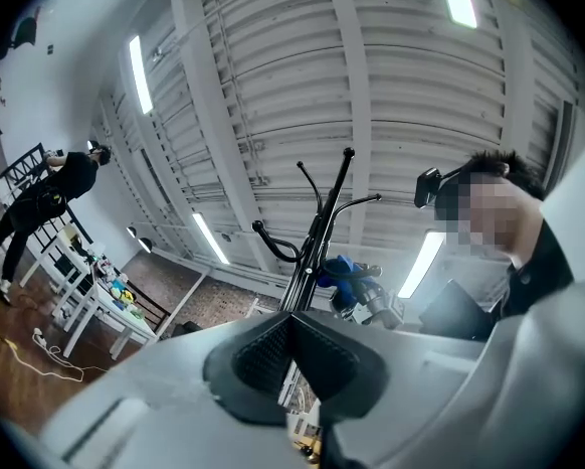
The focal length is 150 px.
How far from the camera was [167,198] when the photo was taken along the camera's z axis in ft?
9.388

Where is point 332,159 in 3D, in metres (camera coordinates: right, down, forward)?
(0.454, -0.856, 1.605)

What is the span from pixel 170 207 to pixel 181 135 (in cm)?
179.5

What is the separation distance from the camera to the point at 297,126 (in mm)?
1488

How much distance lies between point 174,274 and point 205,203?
2866mm

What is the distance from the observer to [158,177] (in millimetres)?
2362

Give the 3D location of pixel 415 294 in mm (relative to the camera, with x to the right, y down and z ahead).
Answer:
(2176, 1050, 2146)

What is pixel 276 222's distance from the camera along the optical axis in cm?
256.8

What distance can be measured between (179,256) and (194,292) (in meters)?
1.800

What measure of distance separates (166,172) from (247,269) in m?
2.714

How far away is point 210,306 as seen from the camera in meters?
3.072

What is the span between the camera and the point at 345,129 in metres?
1.346

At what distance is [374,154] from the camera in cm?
140.1

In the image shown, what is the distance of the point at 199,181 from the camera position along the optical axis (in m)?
2.522

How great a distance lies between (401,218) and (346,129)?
128.3 cm

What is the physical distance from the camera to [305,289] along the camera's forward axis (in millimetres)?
257

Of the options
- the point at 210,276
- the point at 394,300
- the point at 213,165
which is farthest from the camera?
the point at 210,276

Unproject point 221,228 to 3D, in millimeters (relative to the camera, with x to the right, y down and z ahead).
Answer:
(-1598, -127, 3235)

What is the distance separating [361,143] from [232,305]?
362.8 cm

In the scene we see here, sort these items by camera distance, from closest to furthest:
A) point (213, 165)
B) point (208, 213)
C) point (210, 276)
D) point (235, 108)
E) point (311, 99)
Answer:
1. point (311, 99)
2. point (235, 108)
3. point (213, 165)
4. point (208, 213)
5. point (210, 276)

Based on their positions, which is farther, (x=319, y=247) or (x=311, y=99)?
(x=311, y=99)

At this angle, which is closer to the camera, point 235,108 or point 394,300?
point 394,300

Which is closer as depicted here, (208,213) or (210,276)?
(208,213)
